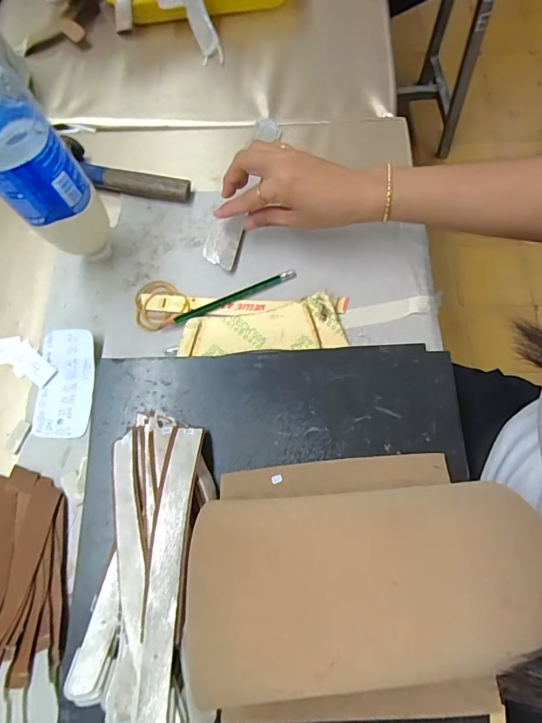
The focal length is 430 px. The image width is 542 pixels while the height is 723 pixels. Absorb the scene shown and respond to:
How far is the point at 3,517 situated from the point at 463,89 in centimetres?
142.2

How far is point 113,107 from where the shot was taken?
1.737ft

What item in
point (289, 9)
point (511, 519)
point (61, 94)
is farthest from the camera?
point (289, 9)

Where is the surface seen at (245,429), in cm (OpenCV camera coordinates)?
(-2.1, 5.6, 35.3)

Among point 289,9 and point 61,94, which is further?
point 289,9

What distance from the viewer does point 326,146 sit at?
52.4cm

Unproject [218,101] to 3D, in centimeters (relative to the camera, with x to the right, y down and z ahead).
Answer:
(-6.5, -32.4, 54.0)

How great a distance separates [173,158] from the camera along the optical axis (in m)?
0.50

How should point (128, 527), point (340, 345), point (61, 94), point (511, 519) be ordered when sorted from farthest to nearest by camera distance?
point (61, 94)
point (340, 345)
point (128, 527)
point (511, 519)

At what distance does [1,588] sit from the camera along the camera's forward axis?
0.35 meters

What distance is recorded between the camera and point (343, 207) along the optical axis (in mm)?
394

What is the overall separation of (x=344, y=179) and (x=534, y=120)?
169.3 centimetres

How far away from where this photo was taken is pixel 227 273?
1.473 feet

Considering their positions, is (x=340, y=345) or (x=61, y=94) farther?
(x=61, y=94)

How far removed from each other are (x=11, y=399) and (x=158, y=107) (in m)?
0.39

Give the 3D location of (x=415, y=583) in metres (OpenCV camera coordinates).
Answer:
(0.067, 0.104, 0.202)

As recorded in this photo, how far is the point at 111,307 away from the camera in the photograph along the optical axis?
0.44 metres

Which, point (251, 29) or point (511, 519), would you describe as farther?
point (251, 29)

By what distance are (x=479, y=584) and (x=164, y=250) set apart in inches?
15.79

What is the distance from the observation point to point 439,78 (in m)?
1.42

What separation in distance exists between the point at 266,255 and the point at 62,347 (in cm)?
22.2

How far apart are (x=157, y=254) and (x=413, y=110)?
4.116ft

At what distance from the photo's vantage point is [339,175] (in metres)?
0.39
